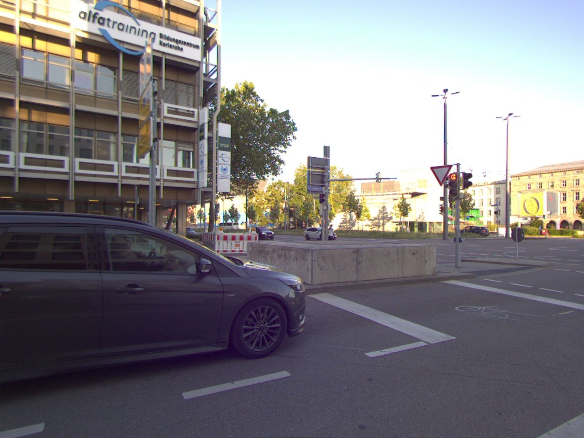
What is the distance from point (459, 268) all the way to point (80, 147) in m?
28.1

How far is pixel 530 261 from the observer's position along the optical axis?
41.8 feet

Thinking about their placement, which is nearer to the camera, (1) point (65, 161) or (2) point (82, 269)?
(2) point (82, 269)

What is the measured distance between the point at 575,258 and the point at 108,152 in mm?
25644

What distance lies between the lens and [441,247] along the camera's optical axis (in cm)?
2255

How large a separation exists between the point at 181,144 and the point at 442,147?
2558 centimetres

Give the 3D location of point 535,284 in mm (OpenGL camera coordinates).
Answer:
(5770, -1500, -8403)

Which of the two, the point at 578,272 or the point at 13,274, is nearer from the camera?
the point at 13,274

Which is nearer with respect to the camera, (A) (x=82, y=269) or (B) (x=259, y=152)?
(A) (x=82, y=269)

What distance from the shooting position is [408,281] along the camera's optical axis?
849 cm

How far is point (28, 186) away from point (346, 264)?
820 inches

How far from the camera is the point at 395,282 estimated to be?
8314 millimetres

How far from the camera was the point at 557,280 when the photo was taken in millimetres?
9055

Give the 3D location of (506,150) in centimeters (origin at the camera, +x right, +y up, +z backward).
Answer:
(2634, 813, -4371)

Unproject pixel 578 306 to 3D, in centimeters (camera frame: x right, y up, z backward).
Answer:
(519, -151, -640)

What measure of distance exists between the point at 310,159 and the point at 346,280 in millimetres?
20775

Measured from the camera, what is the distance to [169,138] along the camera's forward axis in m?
25.2

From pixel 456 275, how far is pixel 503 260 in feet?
18.5

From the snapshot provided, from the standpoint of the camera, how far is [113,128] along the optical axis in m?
23.2

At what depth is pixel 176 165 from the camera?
2428 cm

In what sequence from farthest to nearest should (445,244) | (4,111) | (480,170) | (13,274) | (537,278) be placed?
1. (480,170)
2. (445,244)
3. (4,111)
4. (537,278)
5. (13,274)

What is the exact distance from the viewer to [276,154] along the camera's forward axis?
131ft

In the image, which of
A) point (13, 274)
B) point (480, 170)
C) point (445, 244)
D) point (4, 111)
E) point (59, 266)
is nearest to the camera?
point (13, 274)
